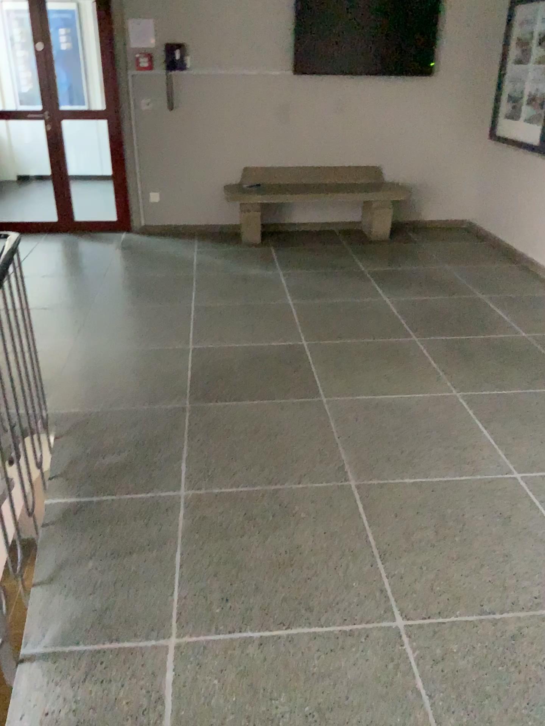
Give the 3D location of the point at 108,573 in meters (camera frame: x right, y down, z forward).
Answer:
(-0.54, 0.72, 2.00)

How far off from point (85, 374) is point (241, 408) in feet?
3.03

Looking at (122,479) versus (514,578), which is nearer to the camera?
(514,578)

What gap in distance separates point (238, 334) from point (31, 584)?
208 centimetres

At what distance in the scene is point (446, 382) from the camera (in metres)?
3.22

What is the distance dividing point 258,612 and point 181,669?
0.28 meters

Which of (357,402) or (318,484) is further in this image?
(357,402)

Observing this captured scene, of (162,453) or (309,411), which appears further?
(309,411)

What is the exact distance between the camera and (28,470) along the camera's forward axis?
1974 millimetres

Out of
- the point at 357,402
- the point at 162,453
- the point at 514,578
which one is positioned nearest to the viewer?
the point at 514,578

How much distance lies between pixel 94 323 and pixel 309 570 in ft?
7.97

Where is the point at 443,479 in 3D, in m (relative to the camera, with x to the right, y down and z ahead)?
(0.70, 0.51, 2.47)

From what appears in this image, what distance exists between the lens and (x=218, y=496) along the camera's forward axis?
2357 mm

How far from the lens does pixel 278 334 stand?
376 cm

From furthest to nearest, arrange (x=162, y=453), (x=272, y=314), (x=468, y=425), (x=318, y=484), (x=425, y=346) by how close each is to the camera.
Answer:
1. (x=272, y=314)
2. (x=425, y=346)
3. (x=468, y=425)
4. (x=162, y=453)
5. (x=318, y=484)

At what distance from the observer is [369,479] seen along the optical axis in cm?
247

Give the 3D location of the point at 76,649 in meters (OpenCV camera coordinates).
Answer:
(-0.56, 0.85, 1.74)

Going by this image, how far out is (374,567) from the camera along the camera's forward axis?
2.03 metres

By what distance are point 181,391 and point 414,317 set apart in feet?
5.71

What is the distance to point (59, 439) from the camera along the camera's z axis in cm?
272

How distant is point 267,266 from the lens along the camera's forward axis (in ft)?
16.2

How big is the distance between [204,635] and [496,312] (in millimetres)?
3107

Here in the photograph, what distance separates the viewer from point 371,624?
182 cm
